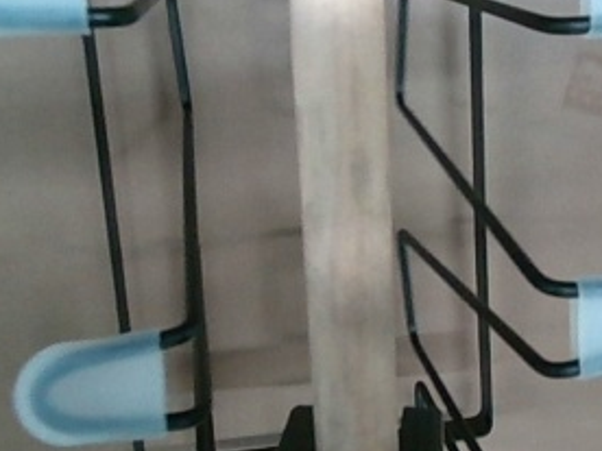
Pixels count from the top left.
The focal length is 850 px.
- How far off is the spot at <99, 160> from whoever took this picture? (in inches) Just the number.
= 13
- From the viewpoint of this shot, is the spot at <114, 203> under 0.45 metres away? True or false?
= true
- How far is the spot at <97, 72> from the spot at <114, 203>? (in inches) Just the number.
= 2
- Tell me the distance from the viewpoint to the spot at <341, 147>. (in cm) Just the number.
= 13
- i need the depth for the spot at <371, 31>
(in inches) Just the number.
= 5
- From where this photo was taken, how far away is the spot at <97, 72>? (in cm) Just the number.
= 31
